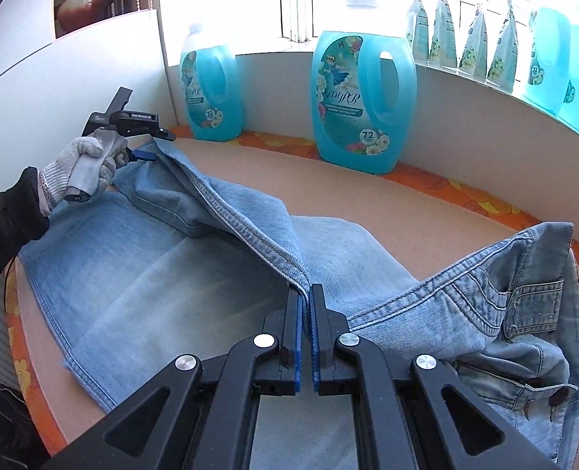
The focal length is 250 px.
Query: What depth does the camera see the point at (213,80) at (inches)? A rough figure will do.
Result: about 17in
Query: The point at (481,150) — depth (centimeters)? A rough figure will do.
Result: about 30cm
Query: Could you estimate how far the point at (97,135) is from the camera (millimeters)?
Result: about 264mm
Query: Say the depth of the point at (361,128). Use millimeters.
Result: about 331mm
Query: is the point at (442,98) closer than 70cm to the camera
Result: yep
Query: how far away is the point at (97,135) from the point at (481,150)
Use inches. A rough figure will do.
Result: about 23in
